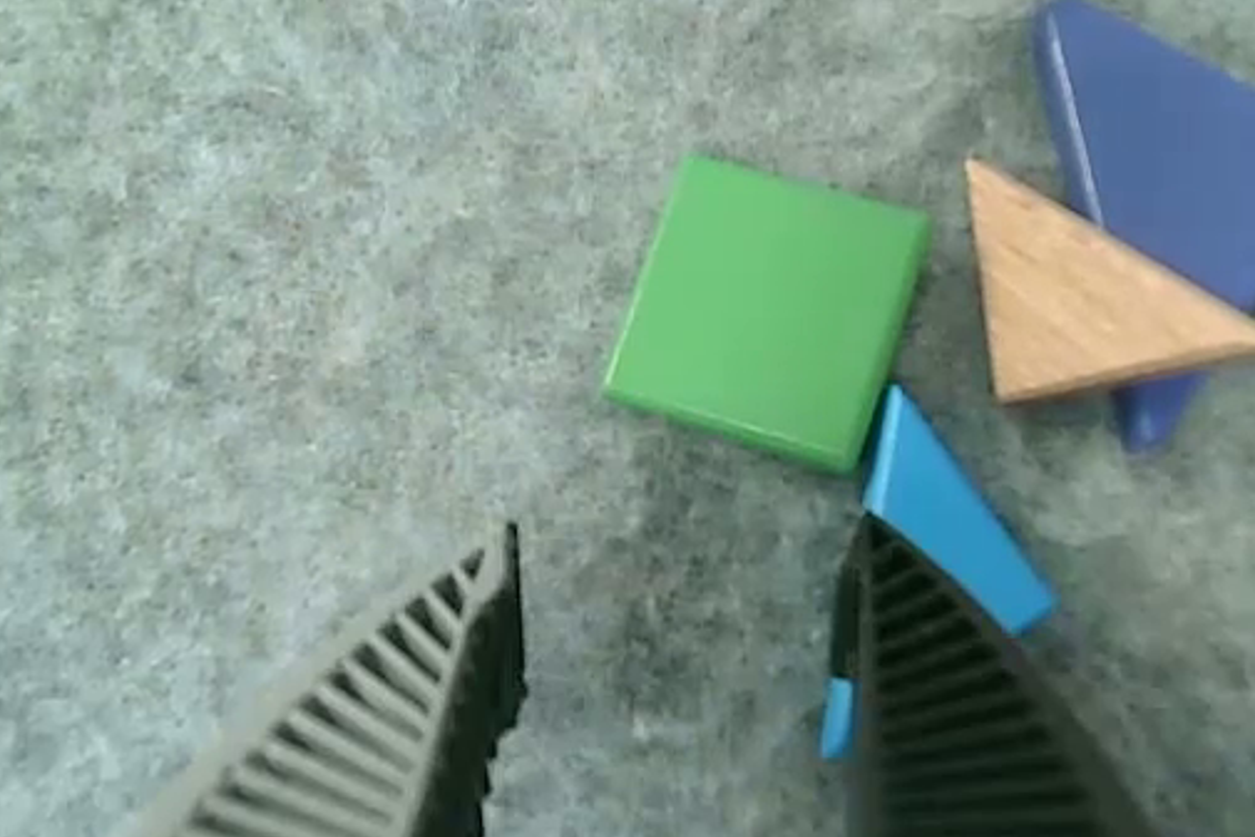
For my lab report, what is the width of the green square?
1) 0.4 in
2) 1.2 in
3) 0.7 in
2

